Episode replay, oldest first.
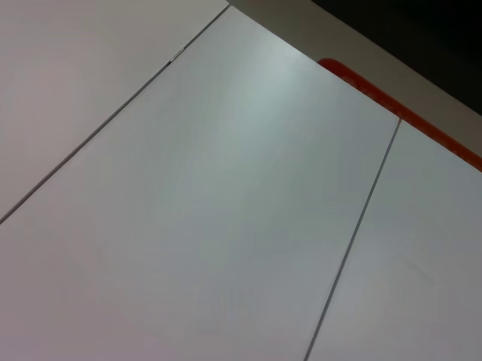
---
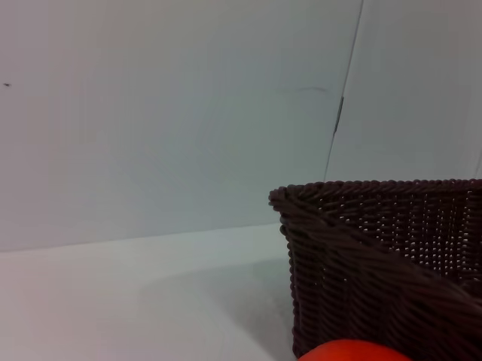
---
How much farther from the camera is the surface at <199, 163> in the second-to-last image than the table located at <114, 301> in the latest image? 197 mm
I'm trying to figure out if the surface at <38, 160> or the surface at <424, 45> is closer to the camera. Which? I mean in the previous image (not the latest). The surface at <38, 160>
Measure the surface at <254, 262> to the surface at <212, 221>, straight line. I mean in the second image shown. 87 mm
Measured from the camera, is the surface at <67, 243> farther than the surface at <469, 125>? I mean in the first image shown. No
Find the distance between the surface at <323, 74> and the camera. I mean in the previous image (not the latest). 863 mm
